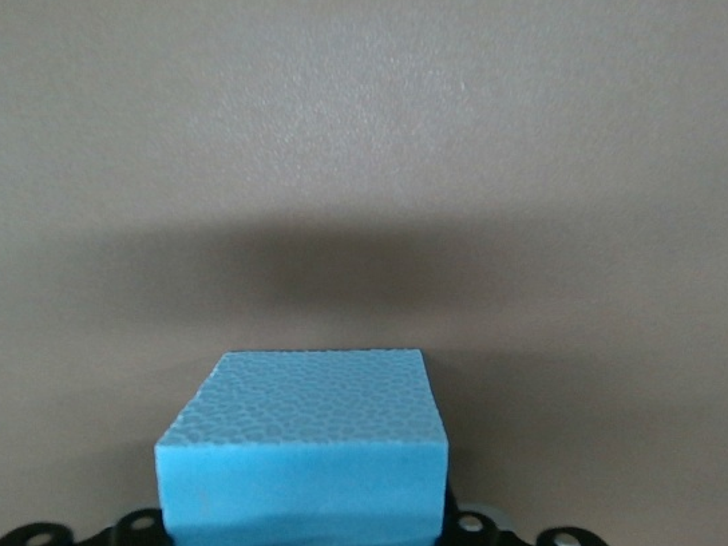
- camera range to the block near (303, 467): 103 mm
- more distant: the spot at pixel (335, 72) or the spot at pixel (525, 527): The spot at pixel (525, 527)
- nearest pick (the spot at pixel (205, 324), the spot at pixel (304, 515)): The spot at pixel (304, 515)
